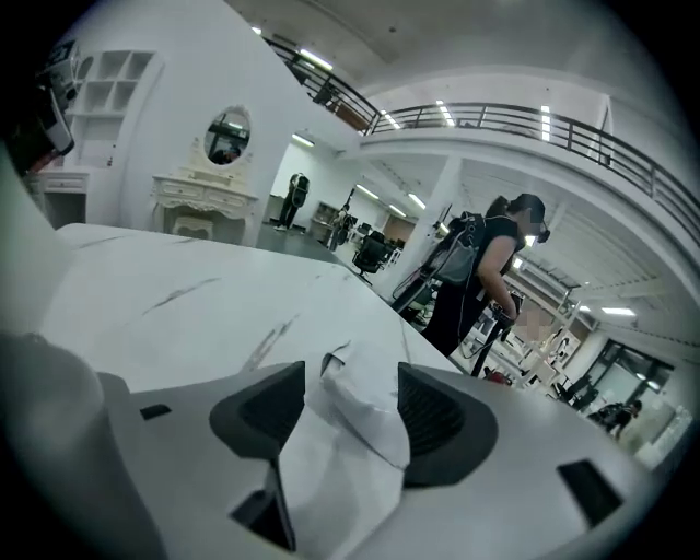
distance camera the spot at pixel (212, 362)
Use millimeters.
107 mm.
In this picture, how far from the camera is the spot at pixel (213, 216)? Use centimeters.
141.8 cm.
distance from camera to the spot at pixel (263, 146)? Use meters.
1.333 m.
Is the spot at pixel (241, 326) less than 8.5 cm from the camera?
No.
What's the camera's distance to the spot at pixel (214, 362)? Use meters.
0.108 m.
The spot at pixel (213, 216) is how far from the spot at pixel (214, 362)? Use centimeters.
203.5 cm.
